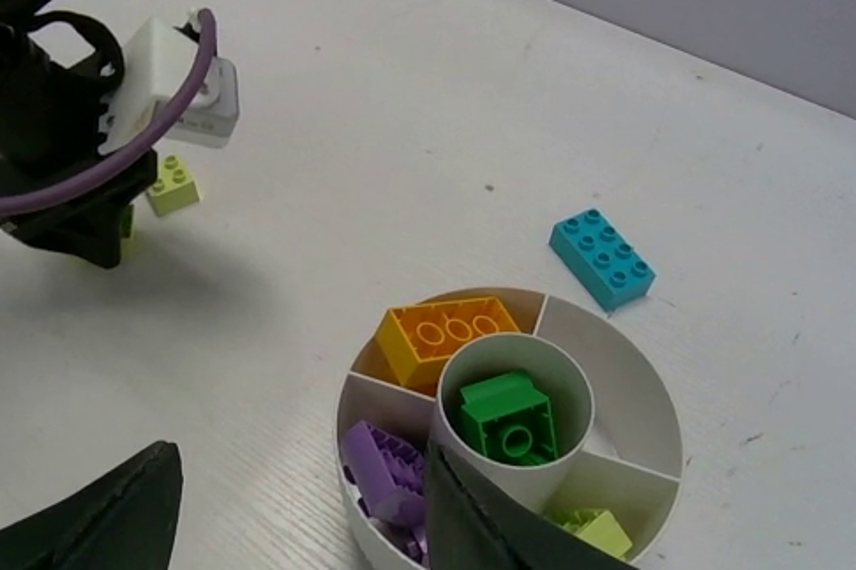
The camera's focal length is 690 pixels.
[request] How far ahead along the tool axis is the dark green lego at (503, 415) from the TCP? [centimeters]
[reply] 8.5
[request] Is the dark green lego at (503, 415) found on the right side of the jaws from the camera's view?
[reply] Yes.
